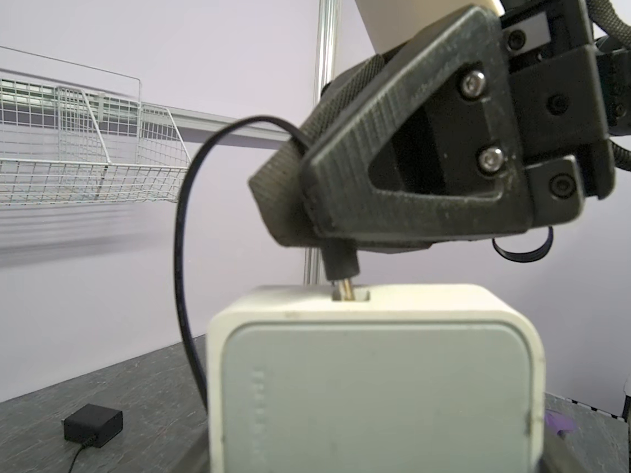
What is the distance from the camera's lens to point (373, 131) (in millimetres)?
84

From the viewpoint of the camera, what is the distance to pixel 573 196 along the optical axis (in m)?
0.105

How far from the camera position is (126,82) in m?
0.619

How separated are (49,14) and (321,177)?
632 mm

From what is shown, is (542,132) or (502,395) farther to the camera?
(542,132)

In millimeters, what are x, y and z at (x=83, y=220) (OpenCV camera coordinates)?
(-350, -24, 636)

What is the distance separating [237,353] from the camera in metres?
0.079

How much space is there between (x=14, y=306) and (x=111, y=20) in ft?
1.321

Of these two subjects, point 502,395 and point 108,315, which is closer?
point 502,395

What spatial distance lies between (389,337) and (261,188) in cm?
3.9

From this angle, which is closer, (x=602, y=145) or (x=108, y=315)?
(x=602, y=145)

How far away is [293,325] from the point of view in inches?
3.03

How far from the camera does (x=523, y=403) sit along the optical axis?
0.236 feet

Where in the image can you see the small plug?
(343, 266)

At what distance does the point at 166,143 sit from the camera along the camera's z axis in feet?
2.209

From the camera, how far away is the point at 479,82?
0.103m

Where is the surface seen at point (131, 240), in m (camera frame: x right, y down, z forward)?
(-0.305, 0.006, 0.689)

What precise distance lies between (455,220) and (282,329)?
53mm
